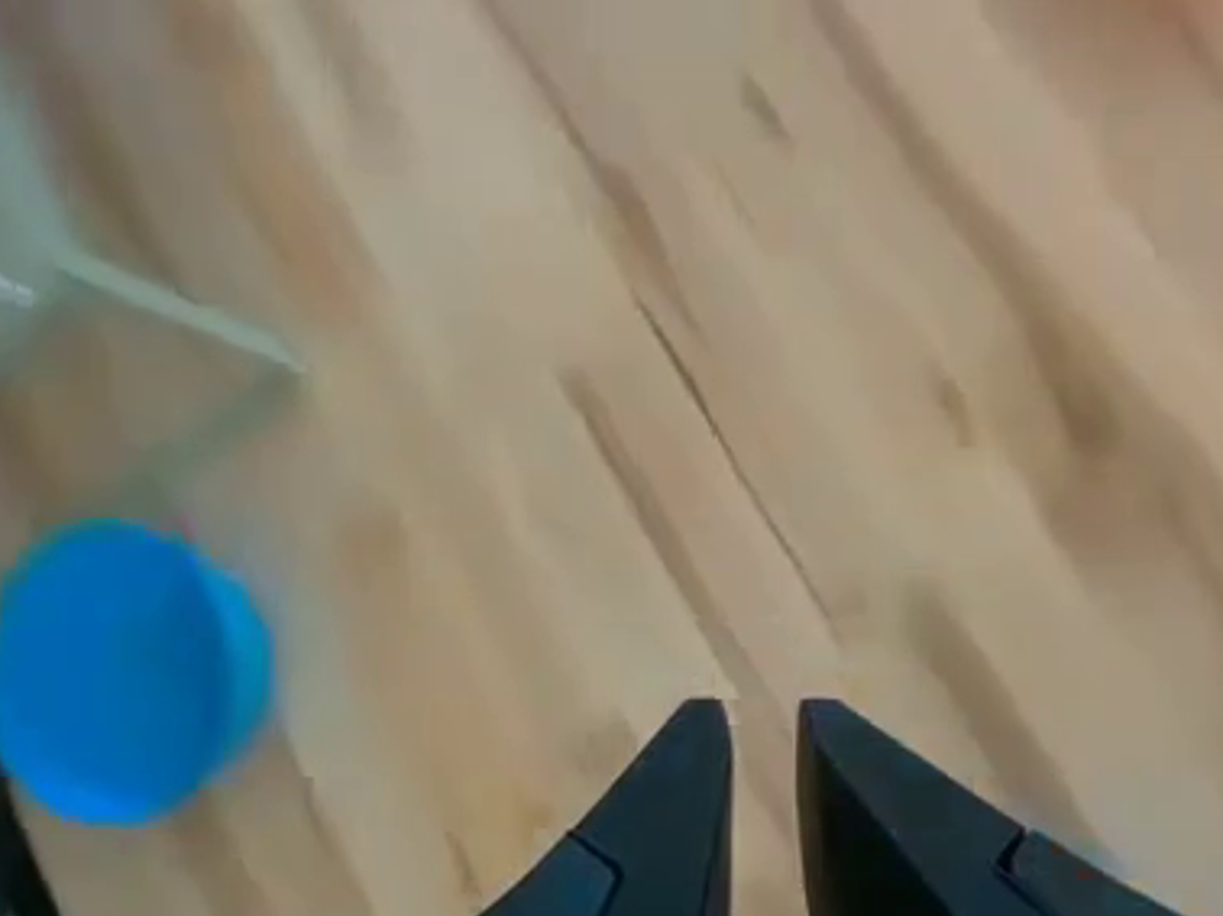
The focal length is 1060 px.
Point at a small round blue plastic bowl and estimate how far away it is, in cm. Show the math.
Position in the image: (124, 694)
Endpoints: (12, 776), (218, 570)
Span in the image = √((218 − 12)² + (776 − 570)²) = 291 px
Actual span ≈ 12.2 cm
Distance from the camera = focal length × actual span ÷ span in the image = 1060 × 12.2 ÷ 291 = 44.4 cm
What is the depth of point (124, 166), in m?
0.491
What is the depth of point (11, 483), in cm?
49.4
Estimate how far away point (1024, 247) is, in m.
0.396
